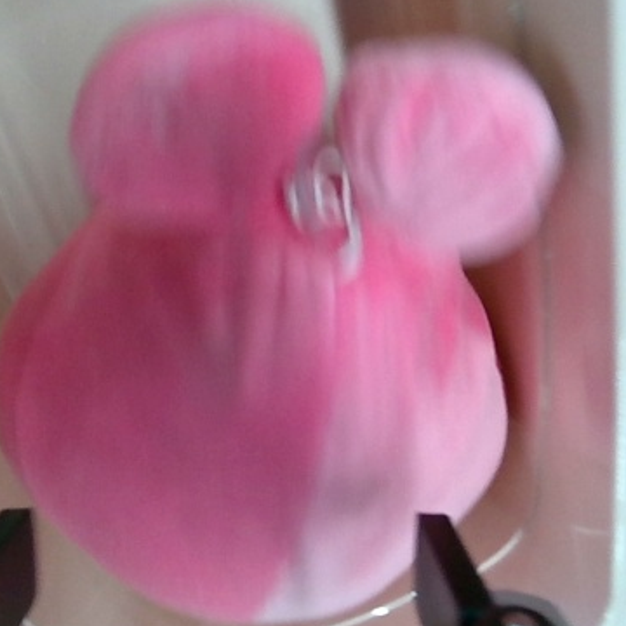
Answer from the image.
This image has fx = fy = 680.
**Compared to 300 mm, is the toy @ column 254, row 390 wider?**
No

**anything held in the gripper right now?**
Nothing clearly held

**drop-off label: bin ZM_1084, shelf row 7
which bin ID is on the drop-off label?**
ZM_1084

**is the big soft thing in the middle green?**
No, it's pink, with darker and paler areas.

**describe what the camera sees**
A blurry pink plush-looking object with two rounded lobes at the top fills most of the view. It appears to be in a pale container with a rounded corner. Dark gripper parts show at the bottom left and lower right.

